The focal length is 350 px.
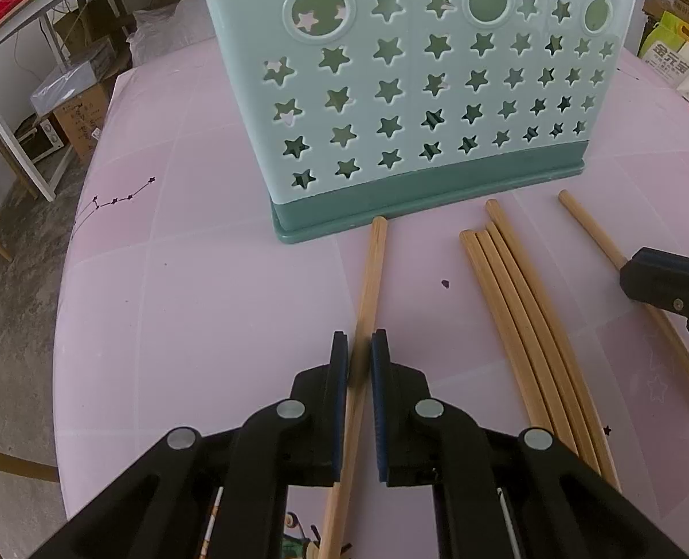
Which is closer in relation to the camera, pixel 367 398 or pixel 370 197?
pixel 367 398

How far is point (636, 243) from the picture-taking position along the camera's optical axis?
145mm

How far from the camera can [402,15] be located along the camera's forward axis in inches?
3.42

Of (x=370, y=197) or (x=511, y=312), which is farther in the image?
(x=370, y=197)

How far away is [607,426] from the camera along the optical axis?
4.05 inches

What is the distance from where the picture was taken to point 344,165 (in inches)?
5.38

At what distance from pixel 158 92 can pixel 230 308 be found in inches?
10.93

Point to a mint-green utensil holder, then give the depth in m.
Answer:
(416,64), 0.104 m

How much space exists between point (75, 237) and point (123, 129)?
126 millimetres

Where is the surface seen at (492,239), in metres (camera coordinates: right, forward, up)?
(0.068, 0.152, 0.018)

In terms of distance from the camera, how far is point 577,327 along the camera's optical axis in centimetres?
12.7

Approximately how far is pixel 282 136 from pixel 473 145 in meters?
0.084

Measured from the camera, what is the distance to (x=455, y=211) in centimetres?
16.5

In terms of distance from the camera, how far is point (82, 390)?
0.132 m

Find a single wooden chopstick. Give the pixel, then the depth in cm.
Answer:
[373,264], 14.9 cm

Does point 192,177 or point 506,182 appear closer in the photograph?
point 506,182

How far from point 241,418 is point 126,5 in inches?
88.04

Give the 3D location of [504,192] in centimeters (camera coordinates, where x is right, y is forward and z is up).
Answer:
(8.5, 16.9, 4.6)

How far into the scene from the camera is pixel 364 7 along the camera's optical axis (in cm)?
8.3
